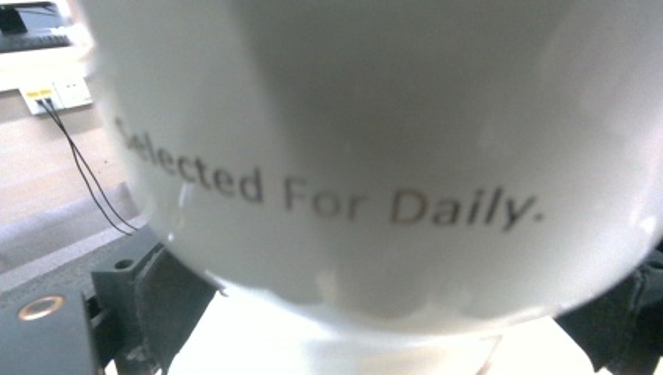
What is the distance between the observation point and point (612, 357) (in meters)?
0.069

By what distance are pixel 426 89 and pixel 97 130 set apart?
150.2cm

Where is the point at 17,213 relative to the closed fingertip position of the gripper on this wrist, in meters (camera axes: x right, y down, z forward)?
(-1.119, 0.083, 1.078)

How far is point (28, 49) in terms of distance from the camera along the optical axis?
1.146 meters

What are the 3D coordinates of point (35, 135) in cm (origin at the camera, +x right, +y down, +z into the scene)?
(-98.8, -17.6, 112.1)

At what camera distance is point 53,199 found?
1.248 metres

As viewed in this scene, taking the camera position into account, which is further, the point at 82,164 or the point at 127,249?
the point at 82,164

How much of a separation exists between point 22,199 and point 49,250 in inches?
10.08

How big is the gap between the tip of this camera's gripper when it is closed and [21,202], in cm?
153.2

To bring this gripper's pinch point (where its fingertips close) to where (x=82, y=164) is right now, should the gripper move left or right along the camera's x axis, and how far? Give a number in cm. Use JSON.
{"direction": "left", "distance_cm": 94.1}

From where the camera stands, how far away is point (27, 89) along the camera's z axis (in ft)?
3.442

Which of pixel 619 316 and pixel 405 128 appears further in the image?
pixel 619 316

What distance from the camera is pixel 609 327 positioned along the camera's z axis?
0.226 ft

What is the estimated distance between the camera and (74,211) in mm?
1321

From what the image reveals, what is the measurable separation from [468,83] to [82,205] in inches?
64.42

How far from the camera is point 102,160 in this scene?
130.0cm

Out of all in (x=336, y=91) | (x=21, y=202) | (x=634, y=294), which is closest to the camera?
(x=336, y=91)

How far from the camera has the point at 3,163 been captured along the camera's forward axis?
109.9cm

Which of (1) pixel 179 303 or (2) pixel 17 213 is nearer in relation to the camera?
(1) pixel 179 303

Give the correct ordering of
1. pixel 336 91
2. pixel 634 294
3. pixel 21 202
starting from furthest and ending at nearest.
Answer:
pixel 21 202, pixel 634 294, pixel 336 91

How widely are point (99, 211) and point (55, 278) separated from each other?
286mm

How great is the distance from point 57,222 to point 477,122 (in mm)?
1663

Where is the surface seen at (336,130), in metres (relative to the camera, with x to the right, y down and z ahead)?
(0.001, -0.007, 0.039)

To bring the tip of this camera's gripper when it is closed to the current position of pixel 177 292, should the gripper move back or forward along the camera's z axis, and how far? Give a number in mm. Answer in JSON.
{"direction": "back", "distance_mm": 36}

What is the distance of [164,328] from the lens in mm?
74

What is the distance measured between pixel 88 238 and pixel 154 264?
5.483 ft

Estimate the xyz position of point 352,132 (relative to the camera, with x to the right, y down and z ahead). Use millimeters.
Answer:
(2, -6, 39)
